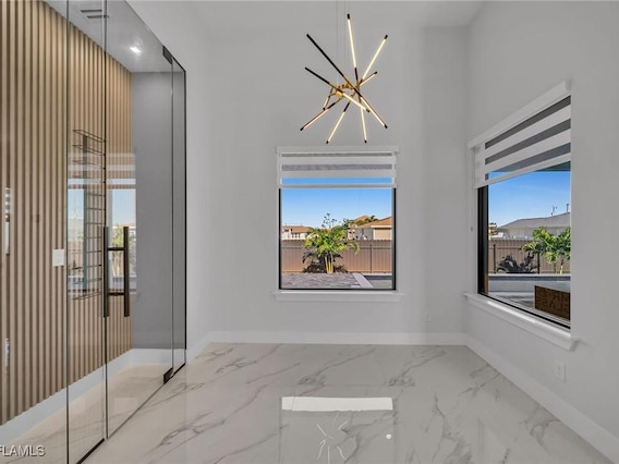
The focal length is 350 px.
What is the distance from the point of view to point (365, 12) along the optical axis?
3.46 m

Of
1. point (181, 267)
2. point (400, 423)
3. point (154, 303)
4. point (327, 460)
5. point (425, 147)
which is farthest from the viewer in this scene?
point (425, 147)

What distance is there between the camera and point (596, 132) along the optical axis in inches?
77.1

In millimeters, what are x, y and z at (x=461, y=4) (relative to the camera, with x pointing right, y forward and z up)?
(1458, 3329, 2176)

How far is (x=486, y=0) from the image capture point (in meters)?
3.22

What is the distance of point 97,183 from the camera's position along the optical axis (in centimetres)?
205

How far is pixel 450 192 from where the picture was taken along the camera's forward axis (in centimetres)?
366

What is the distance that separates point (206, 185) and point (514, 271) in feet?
9.89

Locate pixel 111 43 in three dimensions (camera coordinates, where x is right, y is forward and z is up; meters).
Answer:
(-1.19, 2.15, 1.14)

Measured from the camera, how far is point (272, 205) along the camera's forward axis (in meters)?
3.79

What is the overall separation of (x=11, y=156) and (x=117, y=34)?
3.67ft

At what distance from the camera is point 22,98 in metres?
1.60

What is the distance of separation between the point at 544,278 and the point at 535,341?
0.47 meters

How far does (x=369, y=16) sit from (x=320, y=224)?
219cm

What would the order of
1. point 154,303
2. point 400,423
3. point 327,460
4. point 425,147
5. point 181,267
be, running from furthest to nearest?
point 425,147 > point 181,267 > point 154,303 > point 400,423 > point 327,460

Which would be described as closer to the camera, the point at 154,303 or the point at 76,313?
the point at 76,313

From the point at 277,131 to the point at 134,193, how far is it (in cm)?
181

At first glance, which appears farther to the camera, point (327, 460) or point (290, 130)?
point (290, 130)

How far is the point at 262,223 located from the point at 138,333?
1.71 meters

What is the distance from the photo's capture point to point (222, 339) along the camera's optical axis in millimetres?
3802

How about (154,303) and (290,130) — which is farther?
(290,130)

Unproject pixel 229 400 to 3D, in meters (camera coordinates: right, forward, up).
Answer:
(-0.57, 2.51, -1.20)

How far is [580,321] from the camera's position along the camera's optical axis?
207 cm
